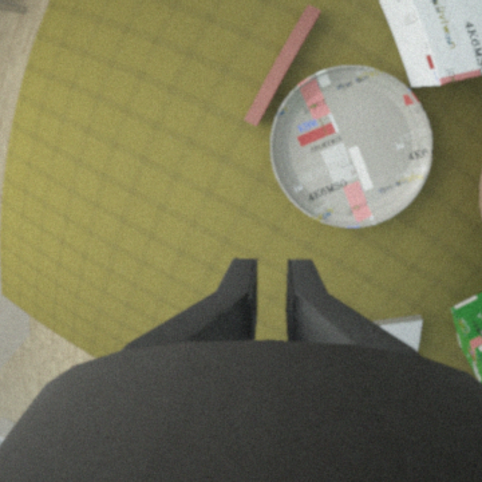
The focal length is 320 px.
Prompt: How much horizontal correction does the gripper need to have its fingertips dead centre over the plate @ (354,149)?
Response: 6 cm

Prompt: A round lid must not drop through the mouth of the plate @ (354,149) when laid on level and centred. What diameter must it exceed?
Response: 13 cm

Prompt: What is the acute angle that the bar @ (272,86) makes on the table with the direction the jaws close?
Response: 63°

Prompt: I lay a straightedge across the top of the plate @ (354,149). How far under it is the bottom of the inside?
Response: 1 cm

